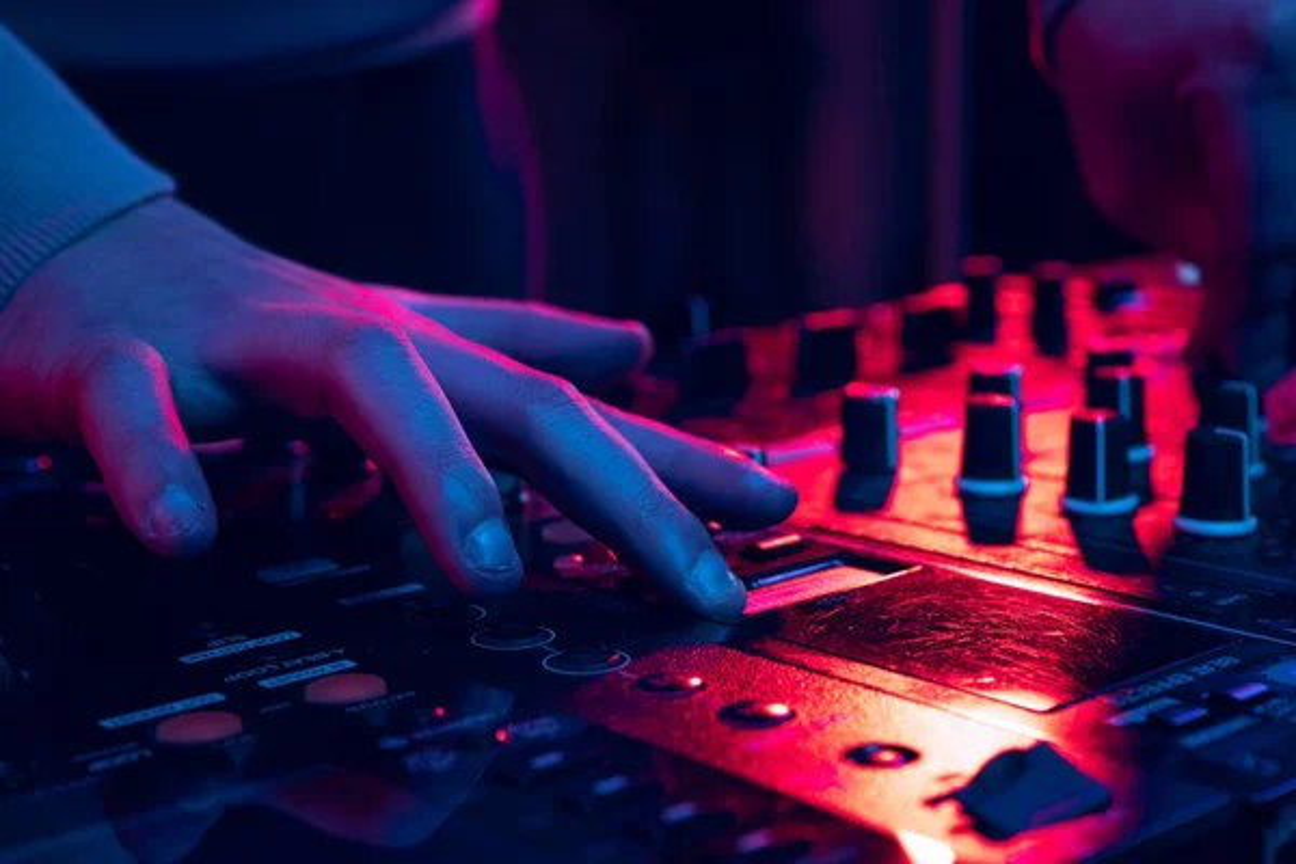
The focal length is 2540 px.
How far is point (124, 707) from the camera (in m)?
0.345
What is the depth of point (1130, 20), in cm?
59.9
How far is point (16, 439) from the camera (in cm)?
46.6
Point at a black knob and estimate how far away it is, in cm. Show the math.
Location: (1215, 484)
Endpoints: (1215, 536), (1217, 428)
Size in the image = √((1217 − 1215)² + (536 − 428)²) = 108 px
Actual size ≈ 1.8 cm
Depth = focal length × actual size ÷ size in the image = 2540 × 1.8 ÷ 108 = 42.3 cm
